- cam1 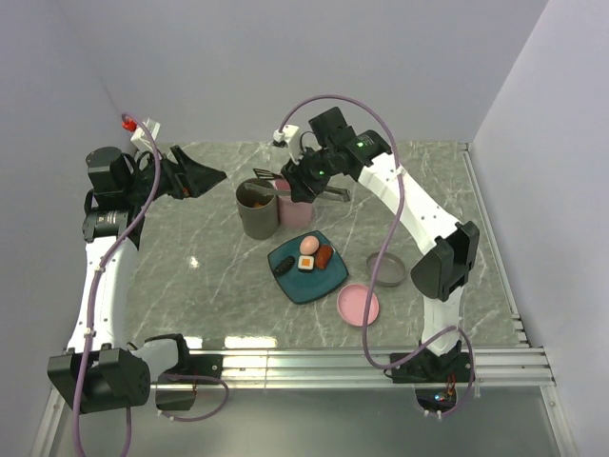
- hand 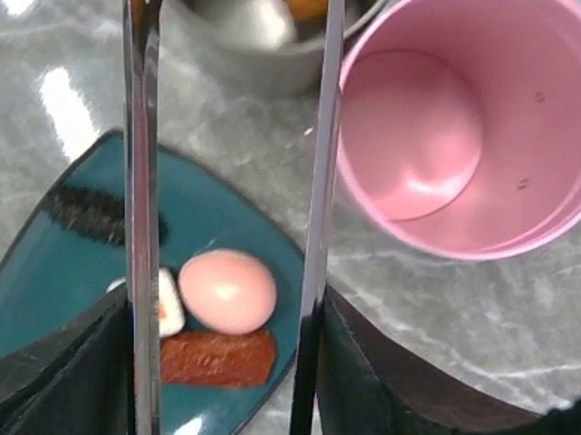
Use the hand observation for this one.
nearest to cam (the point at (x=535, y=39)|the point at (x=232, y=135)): The point at (x=535, y=39).
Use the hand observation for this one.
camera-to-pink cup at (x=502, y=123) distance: 33.3 centimetres.
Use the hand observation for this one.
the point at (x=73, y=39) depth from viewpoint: 36.4 centimetres.
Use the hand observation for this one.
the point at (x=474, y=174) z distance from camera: 36.3 centimetres.
